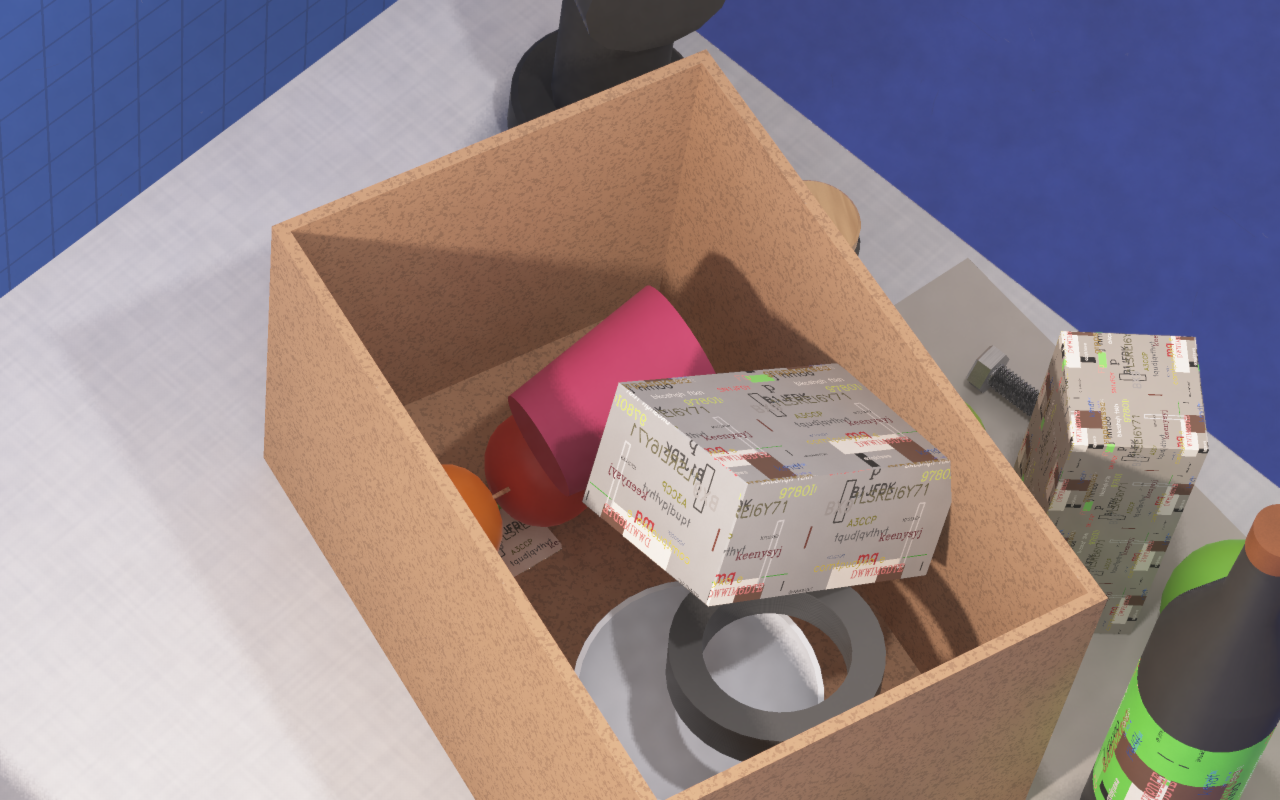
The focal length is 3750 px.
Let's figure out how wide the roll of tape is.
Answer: 0.11 meters
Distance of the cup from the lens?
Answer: 1.97 meters
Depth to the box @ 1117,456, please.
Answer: 1.93 meters
